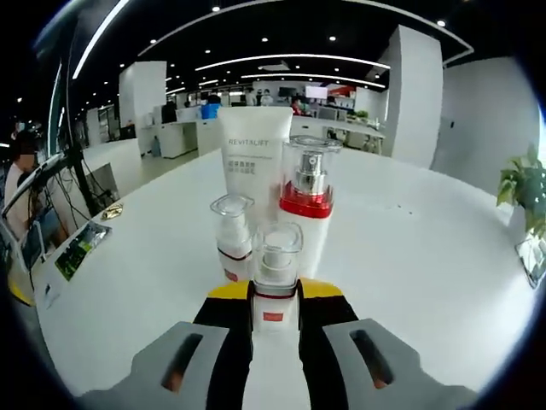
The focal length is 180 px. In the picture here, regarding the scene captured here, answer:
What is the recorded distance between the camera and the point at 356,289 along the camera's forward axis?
0.190 meters

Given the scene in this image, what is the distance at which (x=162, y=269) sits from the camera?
0.670 feet

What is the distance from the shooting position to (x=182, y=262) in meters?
0.221

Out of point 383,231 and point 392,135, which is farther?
point 392,135

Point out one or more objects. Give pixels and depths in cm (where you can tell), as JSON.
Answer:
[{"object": "small clear-capped bottle", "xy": [275, 285]}, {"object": "small pump bottle", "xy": [232, 239], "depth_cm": 12.9}, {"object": "red-collared pump bottle", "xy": [304, 210], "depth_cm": 11.7}, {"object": "white tube", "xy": [254, 152], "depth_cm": 12.6}, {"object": "white table", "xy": [410, 248], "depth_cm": 24.1}]

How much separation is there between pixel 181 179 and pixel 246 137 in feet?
1.388

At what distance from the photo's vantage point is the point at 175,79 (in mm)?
4175

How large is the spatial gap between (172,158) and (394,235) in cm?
379.4

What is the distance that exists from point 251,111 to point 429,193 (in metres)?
0.628

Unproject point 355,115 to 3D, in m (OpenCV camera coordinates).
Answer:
(2.287, -2.427, 4.334)

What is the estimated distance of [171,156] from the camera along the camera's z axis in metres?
3.128

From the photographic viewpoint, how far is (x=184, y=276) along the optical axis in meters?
0.201

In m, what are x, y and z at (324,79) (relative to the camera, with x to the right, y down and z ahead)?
(1.661, -4.029, 4.835)

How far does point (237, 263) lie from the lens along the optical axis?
0.450 feet

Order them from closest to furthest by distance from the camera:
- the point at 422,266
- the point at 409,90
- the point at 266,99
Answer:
the point at 422,266
the point at 409,90
the point at 266,99

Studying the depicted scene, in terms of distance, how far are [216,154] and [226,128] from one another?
60.9cm

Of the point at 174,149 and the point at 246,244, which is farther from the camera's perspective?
the point at 174,149

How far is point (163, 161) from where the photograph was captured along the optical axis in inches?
121.97
